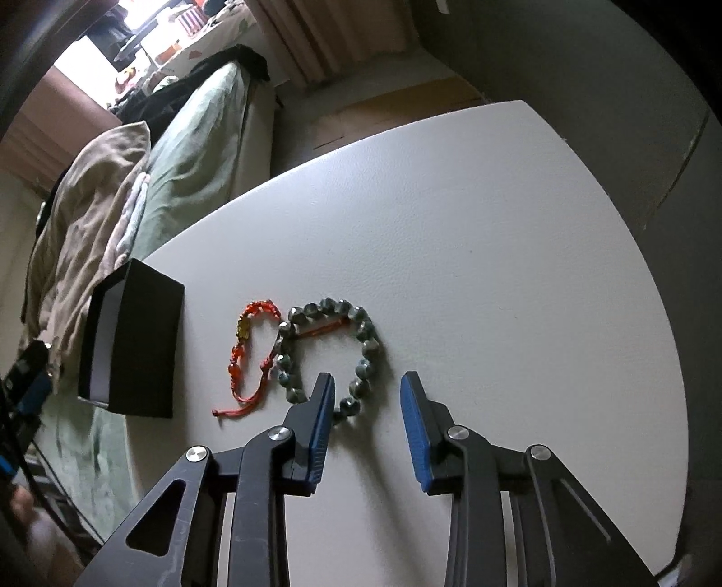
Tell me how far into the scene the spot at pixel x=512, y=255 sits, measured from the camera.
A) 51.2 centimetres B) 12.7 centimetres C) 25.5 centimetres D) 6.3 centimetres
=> B
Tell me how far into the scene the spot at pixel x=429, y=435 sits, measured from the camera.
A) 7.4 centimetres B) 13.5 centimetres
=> A
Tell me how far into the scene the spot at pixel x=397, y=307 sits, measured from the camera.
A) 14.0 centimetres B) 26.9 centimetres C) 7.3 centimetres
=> A
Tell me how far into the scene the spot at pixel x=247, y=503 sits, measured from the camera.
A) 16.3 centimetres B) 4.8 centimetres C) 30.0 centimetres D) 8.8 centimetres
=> B
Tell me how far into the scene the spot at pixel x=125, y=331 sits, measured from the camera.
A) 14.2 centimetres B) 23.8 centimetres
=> A
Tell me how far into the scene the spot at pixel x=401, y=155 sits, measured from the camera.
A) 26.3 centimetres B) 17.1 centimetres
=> B
